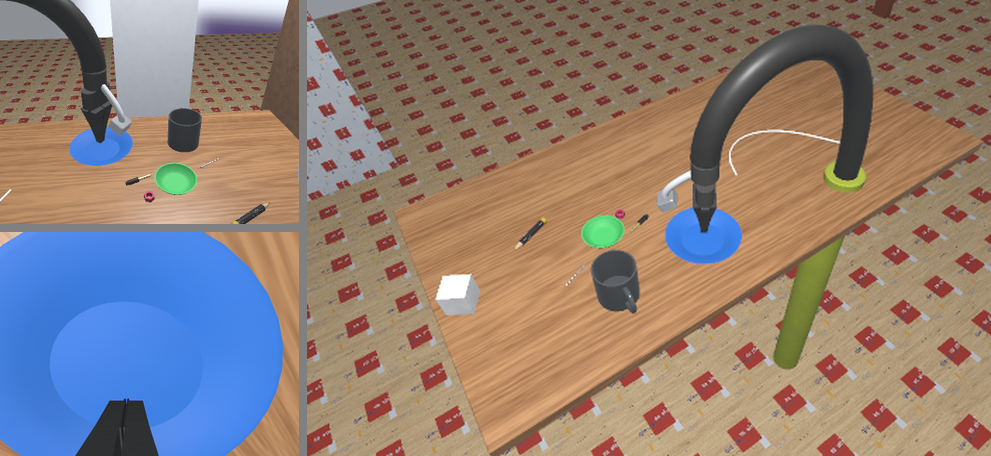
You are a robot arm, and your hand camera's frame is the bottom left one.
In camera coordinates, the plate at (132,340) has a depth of 4 inches.
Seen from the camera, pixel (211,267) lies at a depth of 3 inches.
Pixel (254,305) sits 3 inches from the camera.
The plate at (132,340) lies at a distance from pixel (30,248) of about 2 inches.
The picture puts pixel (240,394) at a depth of 4 inches.
